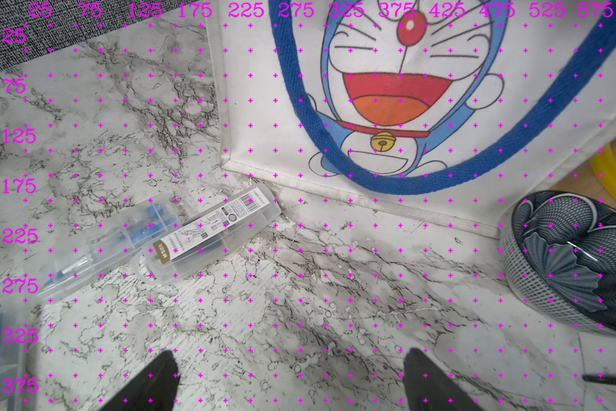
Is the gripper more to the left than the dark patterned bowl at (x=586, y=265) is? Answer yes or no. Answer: Yes
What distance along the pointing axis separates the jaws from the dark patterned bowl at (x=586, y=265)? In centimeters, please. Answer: 12.7 cm
